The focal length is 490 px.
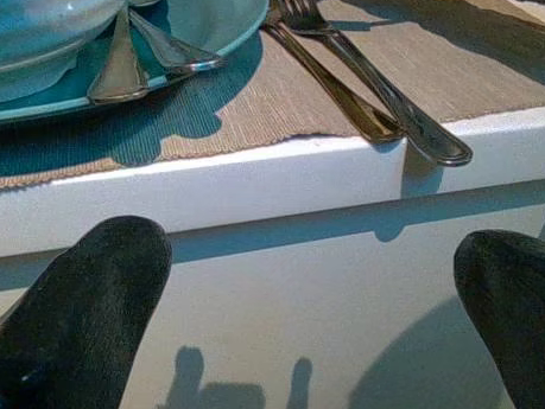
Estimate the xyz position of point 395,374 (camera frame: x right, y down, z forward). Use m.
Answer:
(0.105, 0.144, 0.410)

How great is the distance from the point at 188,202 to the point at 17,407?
14.4cm

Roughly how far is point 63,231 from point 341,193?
117mm

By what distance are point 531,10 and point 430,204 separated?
0.171 metres

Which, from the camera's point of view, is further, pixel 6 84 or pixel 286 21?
pixel 286 21

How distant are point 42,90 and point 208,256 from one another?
0.108 m

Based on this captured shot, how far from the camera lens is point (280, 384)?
37.1cm

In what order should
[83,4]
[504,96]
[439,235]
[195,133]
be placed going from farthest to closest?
[439,235] → [504,96] → [195,133] → [83,4]

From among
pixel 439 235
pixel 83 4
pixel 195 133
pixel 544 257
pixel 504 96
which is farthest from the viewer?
pixel 439 235

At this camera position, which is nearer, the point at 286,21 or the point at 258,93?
the point at 258,93

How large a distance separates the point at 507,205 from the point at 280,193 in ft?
0.483

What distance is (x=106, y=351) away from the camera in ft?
0.245

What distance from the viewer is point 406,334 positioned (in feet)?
1.187

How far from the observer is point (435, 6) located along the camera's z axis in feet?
1.039

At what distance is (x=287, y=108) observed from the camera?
215 millimetres

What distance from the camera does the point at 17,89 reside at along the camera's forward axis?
0.644 ft

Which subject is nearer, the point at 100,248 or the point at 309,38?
the point at 100,248

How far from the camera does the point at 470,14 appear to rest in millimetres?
309

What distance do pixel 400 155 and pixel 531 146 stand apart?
0.071 metres

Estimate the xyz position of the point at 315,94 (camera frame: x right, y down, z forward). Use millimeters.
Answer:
(20, -52, 226)

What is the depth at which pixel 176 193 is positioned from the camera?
0.193 meters

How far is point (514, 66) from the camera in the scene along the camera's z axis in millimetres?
259

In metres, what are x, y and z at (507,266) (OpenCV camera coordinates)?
(0.042, 0.011, 0.085)
